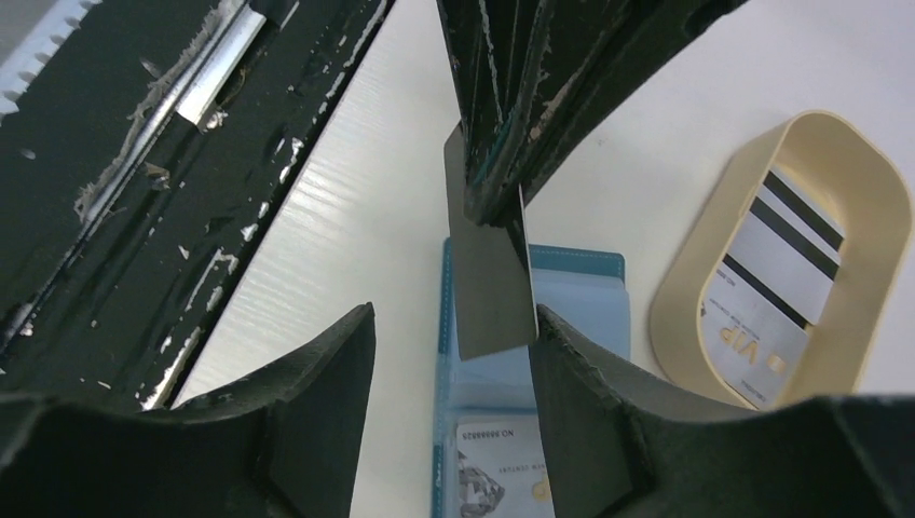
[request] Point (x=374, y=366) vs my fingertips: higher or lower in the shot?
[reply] lower
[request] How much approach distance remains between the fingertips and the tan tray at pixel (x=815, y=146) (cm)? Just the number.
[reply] 16
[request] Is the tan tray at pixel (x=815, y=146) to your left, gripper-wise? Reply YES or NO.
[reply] NO
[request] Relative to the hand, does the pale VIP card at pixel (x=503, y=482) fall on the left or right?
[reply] right
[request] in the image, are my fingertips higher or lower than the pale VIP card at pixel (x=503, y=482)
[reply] higher
